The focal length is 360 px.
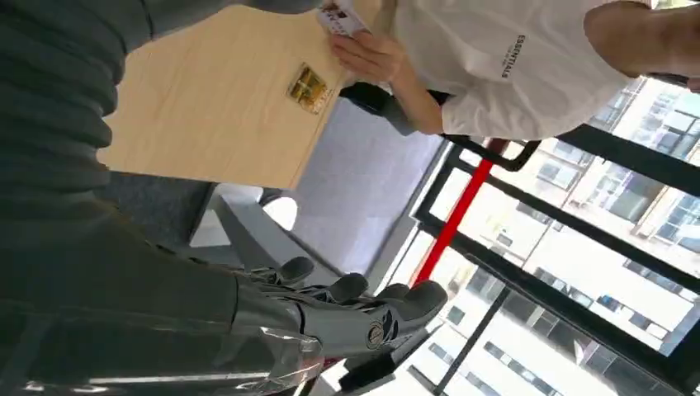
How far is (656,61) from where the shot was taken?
696mm

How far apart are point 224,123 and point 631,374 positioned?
3760 millimetres

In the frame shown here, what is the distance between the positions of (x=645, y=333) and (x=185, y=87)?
3.557 meters

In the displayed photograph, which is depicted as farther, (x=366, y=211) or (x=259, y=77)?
(x=366, y=211)

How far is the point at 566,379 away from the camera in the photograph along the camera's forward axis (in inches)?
122.43

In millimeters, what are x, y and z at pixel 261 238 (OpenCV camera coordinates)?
(-360, 153, 1437)

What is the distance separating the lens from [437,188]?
3.581 metres

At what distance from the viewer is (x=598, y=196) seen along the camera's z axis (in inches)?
113.96

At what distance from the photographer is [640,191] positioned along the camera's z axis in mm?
2763

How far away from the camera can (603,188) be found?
2881 millimetres

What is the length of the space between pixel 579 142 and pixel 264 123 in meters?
3.131

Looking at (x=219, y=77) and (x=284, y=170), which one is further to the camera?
(x=284, y=170)

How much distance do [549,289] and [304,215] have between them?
2204mm

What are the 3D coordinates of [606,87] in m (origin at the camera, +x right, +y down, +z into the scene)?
(0.547, -0.244, 0.756)

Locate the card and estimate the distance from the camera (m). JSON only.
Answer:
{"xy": [338, 16], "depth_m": 0.538}

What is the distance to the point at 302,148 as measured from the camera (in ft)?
2.106

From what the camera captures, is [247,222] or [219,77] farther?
[247,222]

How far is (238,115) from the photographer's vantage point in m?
0.499
